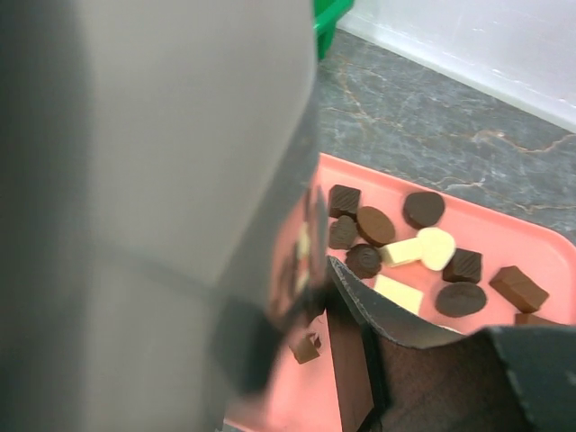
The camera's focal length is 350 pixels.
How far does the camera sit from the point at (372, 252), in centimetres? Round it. Looks like 27 centimetres.
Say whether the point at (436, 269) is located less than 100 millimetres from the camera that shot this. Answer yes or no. No.
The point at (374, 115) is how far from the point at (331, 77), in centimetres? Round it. Around 6 centimetres, point to point.
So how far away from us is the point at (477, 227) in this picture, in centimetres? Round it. Maybe 30 centimetres.
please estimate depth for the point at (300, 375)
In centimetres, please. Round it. Estimated at 25 centimetres.
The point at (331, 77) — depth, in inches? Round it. It's 14 inches away.
